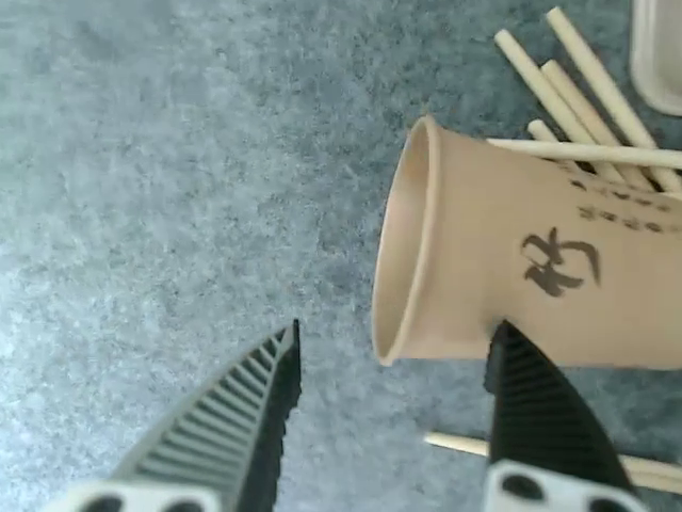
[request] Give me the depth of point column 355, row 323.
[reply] 194mm.
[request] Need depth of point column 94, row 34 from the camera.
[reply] 178mm.
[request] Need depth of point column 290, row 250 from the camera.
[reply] 189mm.
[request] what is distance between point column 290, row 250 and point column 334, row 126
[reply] 50mm.
